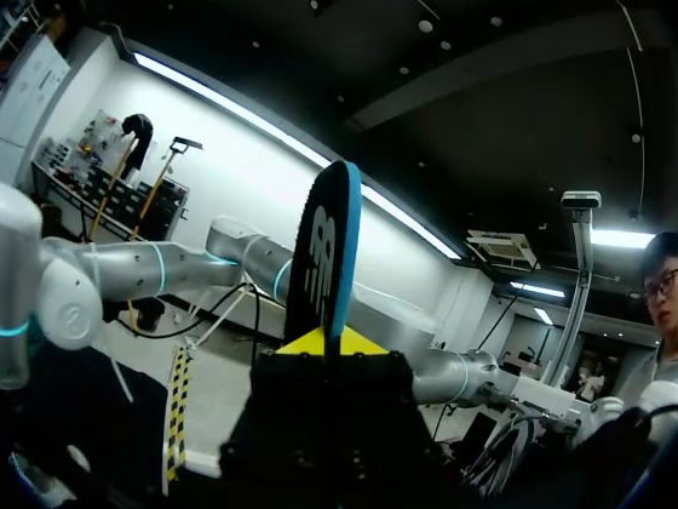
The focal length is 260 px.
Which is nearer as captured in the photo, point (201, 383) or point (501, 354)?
point (201, 383)

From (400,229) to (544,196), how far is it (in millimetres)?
2351

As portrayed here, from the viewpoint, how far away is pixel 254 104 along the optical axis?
2488mm

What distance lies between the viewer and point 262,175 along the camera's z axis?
3.01 m

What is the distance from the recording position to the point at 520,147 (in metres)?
2.11

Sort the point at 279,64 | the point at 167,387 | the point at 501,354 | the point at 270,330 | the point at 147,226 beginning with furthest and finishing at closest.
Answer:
the point at 501,354 > the point at 270,330 > the point at 279,64 > the point at 147,226 > the point at 167,387

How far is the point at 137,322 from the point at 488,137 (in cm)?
415.1

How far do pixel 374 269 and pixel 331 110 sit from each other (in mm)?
2384

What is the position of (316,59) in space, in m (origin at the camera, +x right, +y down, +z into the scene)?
(-0.233, -2.176, 2.253)

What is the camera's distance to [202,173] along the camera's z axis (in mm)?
2672

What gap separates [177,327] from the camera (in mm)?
2331

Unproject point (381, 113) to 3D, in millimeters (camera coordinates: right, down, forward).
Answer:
(469, -1481, 2378)

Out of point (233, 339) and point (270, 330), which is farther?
point (270, 330)

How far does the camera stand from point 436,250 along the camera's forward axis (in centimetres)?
451.2

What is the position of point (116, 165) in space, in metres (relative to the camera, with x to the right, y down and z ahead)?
(-2.544, -0.970, 1.950)

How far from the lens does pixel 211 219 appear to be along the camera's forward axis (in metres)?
2.79

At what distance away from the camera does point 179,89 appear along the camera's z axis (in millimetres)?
2365

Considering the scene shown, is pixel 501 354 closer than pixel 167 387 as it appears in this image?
No

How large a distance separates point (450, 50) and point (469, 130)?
1.18 metres

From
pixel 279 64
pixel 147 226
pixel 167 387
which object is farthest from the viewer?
pixel 279 64

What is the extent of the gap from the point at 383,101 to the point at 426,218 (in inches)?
83.26

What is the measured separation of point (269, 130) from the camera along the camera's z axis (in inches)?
106.10

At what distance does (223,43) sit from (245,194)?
6.950ft
